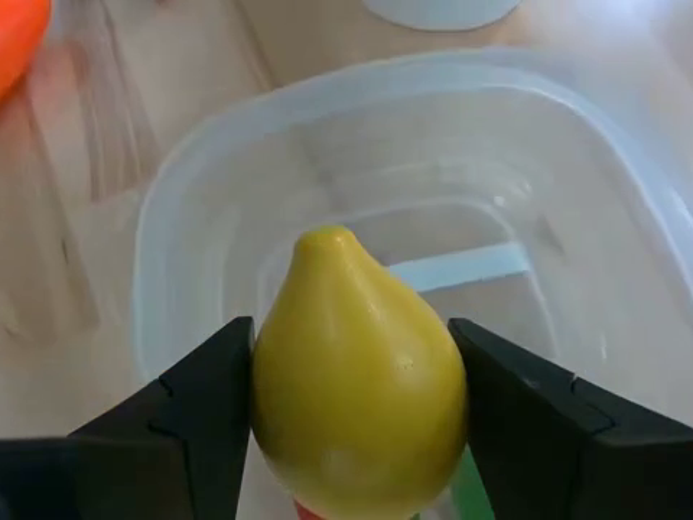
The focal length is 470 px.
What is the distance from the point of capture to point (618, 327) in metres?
0.18

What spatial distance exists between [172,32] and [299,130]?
0.249 feet

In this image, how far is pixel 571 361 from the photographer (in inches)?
6.98

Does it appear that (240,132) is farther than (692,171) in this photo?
No

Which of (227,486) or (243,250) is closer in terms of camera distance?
(227,486)

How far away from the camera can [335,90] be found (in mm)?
150

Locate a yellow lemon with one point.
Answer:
(355,383)

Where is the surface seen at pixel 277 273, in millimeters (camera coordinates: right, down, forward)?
(-26, 5, 176)

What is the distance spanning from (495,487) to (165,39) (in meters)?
0.21

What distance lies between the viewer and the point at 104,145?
18.7cm

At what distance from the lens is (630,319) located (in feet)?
0.60

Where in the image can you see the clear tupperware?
[667,260]

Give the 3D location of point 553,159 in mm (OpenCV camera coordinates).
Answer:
(84, -41, 195)

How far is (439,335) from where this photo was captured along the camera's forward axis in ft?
0.29

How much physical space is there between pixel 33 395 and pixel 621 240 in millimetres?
230

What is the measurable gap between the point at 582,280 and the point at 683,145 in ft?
0.25

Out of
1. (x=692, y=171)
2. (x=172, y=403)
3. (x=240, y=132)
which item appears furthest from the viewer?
(x=692, y=171)

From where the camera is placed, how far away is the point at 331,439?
7.9 centimetres

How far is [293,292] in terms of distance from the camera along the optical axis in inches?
3.45
